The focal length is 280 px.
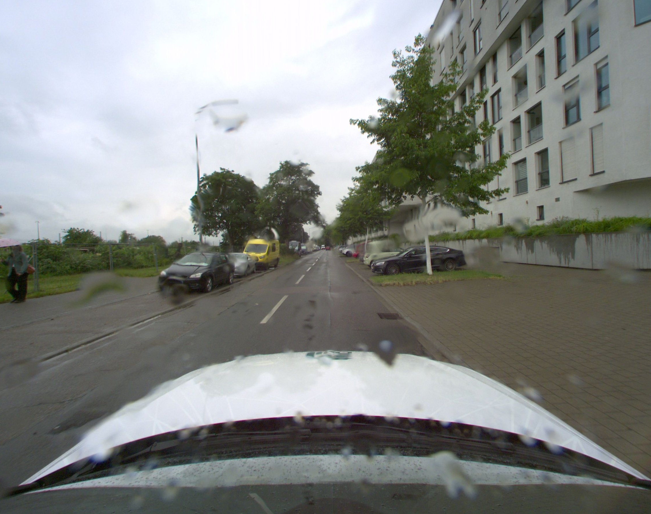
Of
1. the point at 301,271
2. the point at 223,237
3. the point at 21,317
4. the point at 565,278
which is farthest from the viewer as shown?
the point at 223,237

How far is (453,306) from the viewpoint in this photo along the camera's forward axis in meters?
6.90

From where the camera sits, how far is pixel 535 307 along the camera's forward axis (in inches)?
245

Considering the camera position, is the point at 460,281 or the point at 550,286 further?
the point at 460,281

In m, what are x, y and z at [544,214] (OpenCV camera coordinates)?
(13.42, -2.58, 17.06)

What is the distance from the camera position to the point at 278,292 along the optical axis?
32.3 ft

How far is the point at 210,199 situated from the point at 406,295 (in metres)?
44.0

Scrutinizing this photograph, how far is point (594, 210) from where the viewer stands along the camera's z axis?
14263 mm

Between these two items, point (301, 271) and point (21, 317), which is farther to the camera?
point (301, 271)

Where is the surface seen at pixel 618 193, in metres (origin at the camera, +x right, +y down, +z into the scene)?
(14.41, -3.10, 13.65)

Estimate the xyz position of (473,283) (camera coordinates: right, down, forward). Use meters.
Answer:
(5.16, 0.91, 9.84)

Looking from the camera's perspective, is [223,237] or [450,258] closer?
[450,258]

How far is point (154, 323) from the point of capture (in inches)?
255

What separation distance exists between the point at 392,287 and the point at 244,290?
231 inches

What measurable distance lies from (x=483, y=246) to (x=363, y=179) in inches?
469

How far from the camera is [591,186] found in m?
13.7

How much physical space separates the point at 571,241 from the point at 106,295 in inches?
717

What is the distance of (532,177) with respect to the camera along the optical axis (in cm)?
1758

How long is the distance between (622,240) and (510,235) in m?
5.36

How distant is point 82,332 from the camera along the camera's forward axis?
5.85m

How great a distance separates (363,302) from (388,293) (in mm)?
1661

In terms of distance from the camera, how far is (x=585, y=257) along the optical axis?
36.0 feet

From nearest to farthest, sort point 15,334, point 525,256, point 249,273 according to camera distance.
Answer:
point 15,334, point 525,256, point 249,273
